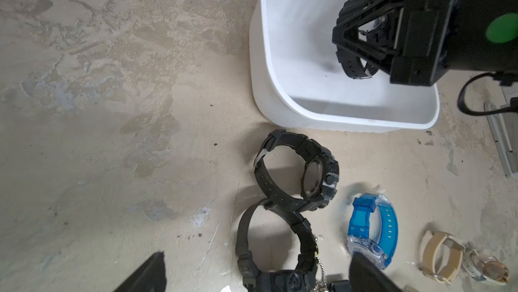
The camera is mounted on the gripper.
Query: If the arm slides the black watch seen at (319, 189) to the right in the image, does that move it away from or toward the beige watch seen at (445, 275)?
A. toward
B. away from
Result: A
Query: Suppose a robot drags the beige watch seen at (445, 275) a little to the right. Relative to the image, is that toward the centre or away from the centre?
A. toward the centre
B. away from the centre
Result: B
